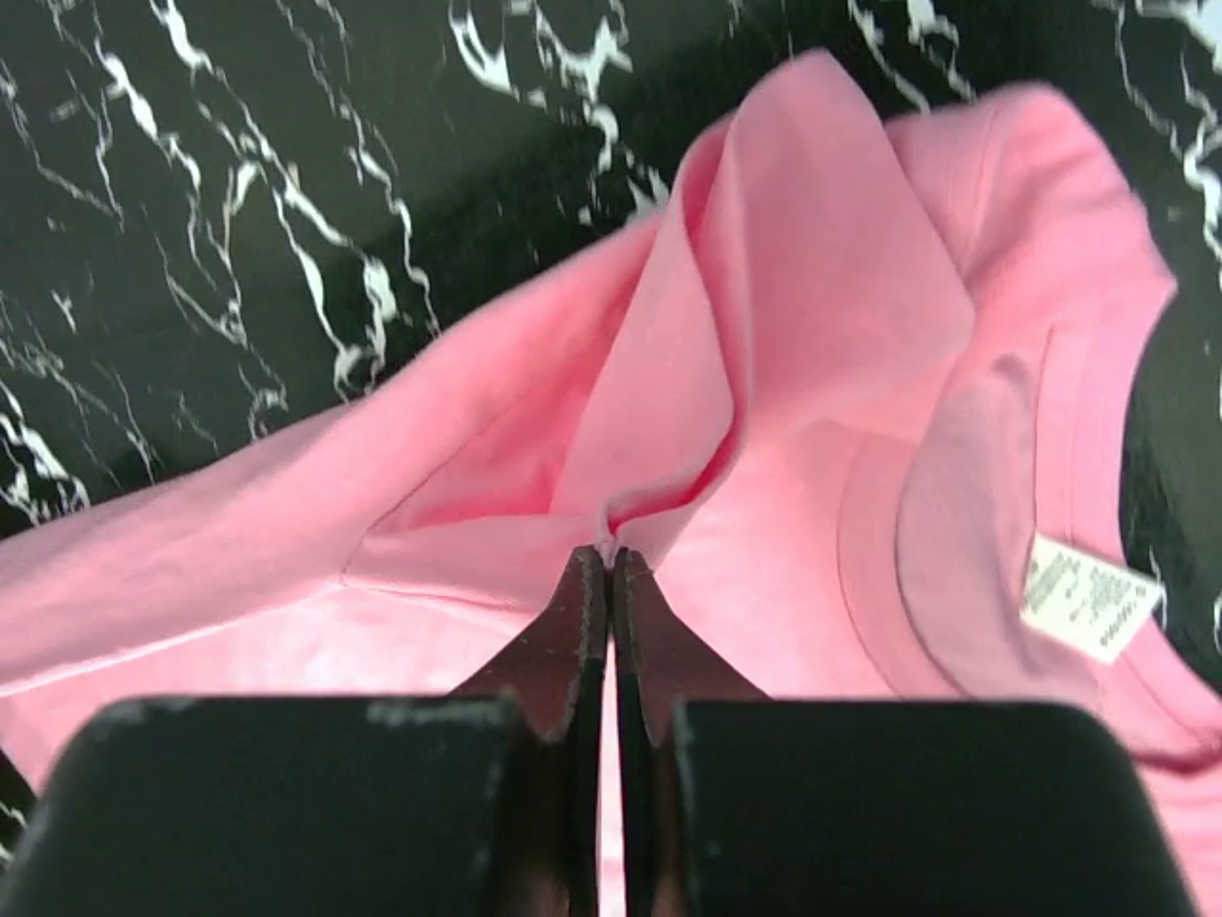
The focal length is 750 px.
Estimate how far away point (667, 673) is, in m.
0.085
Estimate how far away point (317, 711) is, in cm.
3.4
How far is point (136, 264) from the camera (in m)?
0.303
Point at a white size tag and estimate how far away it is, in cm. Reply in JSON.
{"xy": [1089, 602], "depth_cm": 23.3}
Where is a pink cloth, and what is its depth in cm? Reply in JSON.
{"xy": [825, 386], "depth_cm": 20.8}
